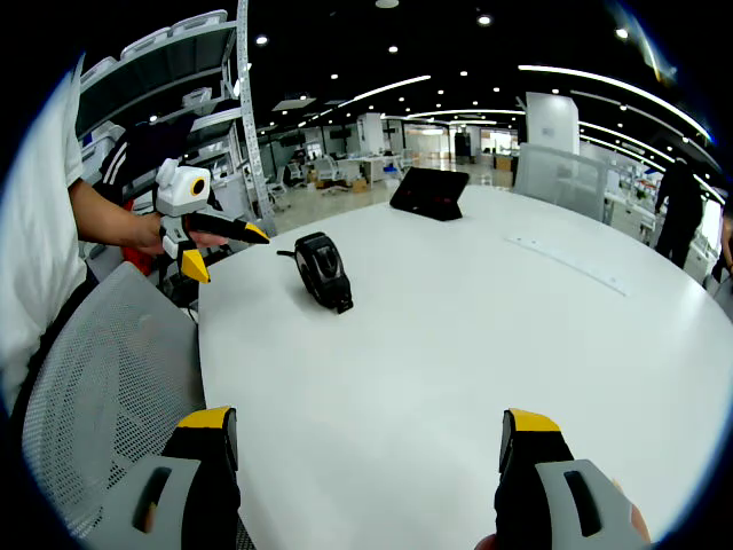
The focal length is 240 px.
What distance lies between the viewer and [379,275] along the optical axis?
0.366m

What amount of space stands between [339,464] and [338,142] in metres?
6.415

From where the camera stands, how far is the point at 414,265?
0.380m

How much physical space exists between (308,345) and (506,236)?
434 mm

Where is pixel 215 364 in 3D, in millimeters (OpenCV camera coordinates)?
(-186, 90, 241)

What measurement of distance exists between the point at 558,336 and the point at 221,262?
0.672m

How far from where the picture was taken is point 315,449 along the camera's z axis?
154 mm

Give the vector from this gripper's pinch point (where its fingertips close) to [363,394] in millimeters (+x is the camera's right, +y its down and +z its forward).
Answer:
(-9, 28, 70)

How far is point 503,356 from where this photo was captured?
0.680 feet

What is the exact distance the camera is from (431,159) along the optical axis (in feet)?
16.359

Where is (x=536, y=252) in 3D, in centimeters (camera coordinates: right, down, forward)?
(31.2, -7.1, 37.3)

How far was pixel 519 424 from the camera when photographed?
8.2 centimetres

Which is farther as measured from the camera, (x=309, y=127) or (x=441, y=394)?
(x=309, y=127)

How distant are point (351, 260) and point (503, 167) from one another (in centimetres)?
578.9

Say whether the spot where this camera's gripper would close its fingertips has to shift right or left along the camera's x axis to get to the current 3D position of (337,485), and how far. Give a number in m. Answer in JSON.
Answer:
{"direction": "left", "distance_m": 0.027}

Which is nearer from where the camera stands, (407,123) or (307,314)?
(307,314)

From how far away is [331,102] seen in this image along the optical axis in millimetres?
4294

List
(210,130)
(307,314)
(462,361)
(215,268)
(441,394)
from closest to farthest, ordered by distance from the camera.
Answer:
(441,394)
(462,361)
(307,314)
(215,268)
(210,130)

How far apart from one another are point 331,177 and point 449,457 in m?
5.275

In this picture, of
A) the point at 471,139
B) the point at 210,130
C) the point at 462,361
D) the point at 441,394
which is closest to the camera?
the point at 441,394

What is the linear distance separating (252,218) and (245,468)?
1240 millimetres

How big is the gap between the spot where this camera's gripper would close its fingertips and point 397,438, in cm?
6.2

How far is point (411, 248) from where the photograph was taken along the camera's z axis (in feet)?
1.430

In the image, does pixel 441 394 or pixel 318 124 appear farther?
pixel 318 124

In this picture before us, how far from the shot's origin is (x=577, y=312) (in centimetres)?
23.3

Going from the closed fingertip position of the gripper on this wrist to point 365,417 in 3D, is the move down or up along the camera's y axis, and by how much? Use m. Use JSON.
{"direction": "down", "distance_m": 0.040}

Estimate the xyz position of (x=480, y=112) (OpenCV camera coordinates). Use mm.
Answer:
(2794, -4491, 4421)
